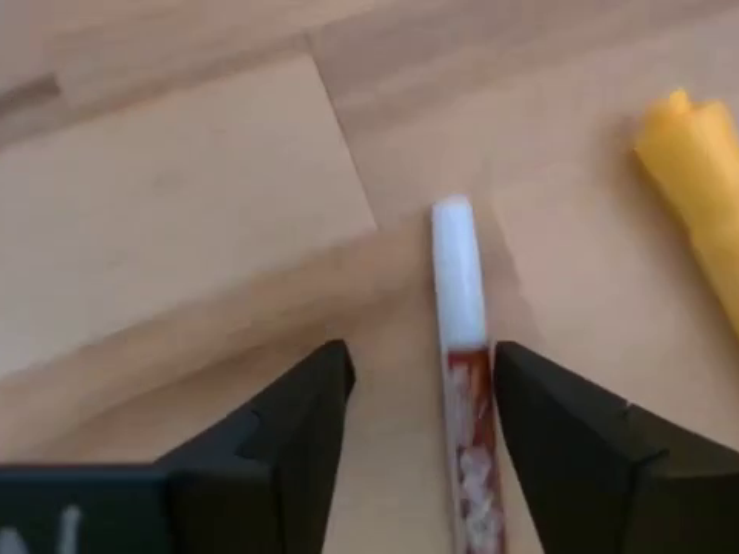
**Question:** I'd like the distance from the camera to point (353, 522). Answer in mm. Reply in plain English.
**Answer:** From where the picture was taken, point (353, 522) is about 107 mm away.

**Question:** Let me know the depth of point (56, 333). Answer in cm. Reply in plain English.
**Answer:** The camera is separated from point (56, 333) by 10.0 cm.

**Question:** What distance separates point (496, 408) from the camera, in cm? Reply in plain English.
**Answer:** In camera coordinates, point (496, 408) has a depth of 10.4 cm.

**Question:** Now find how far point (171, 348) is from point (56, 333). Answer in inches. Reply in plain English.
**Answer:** distance from point (56, 333) to point (171, 348) is roughly 0.9 in

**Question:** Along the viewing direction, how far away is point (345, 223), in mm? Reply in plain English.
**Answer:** The estimated depth of point (345, 223) from the camera is 103 mm.

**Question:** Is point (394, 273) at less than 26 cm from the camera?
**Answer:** Yep

